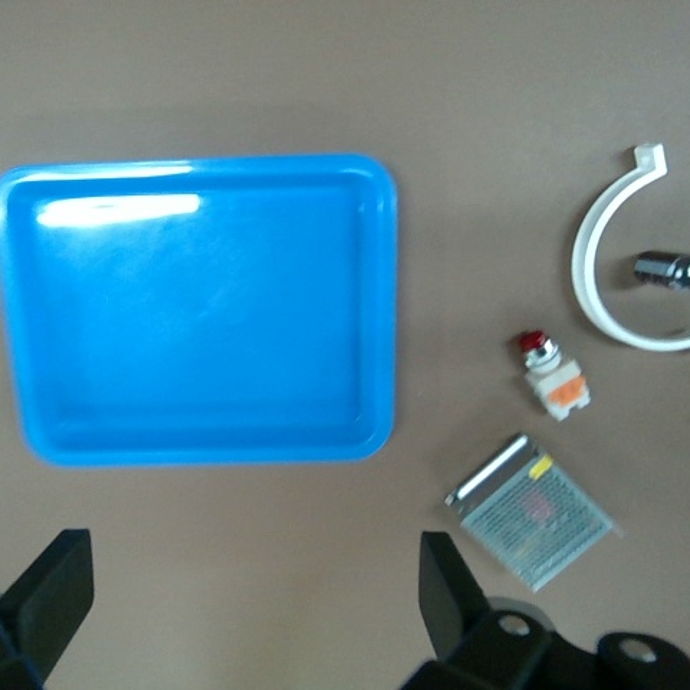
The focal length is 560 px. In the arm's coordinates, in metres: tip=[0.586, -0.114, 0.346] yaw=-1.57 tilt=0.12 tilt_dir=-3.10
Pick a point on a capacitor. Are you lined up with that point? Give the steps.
Capacitor: pixel (677, 272)
Where the gripper would land: (277, 337)
Error right in the image ≈ 0.328 m
Error up in the image ≈ 0.057 m
Image right, in the arm's axes = (cos(yaw), sin(yaw)) = (cos(-1.57), sin(-1.57)) = (0.001, -1.000)
Image up, in the arm's axes = (-sin(yaw), cos(yaw)) = (1.000, 0.001)
Move = error right × image right + error up × image up = 0.328 × (0.001, -1.000) + 0.057 × (1.000, 0.001) = (0.057, -0.328) m
Goal = tip + move = (0.586, -0.114) + (0.057, -0.328) = (0.643, -0.442) m
Length of the move = √(0.057² + (-0.328)²) = 0.333 m
Lined up (within 0.02 m)? 0.333 ≥ 0.02, so no
